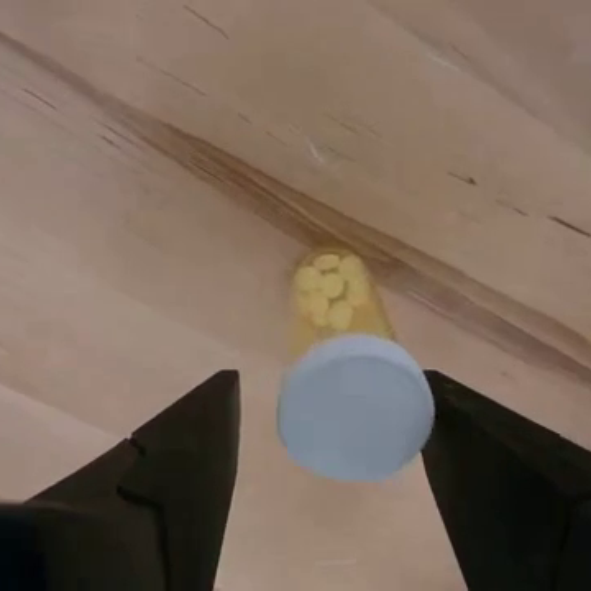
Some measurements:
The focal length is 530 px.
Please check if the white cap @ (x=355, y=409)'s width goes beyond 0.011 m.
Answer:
Yes
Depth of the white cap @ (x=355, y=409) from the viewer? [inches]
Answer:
Around 3.4 in
